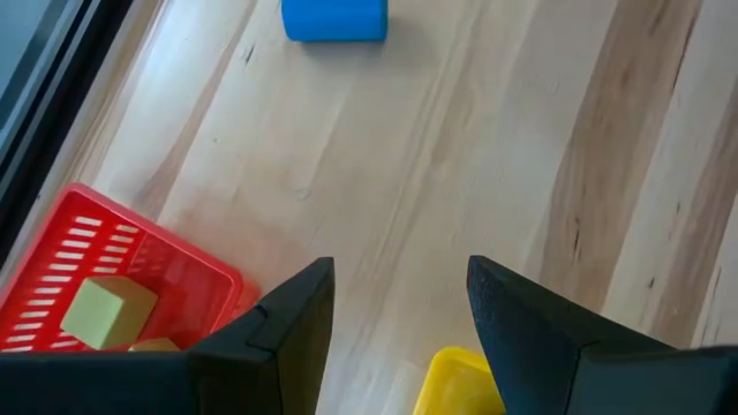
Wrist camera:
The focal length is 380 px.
The approach-axis offset between the TCP and the light green block near (111, 307) is 7.8 centimetres.
The TCP must translate sideways to align with the light green block near (111, 307), by 15.5 centimetres to the left.
In the wrist camera image, pointing straight at the light green block near (111, 307) requires the gripper to move down.
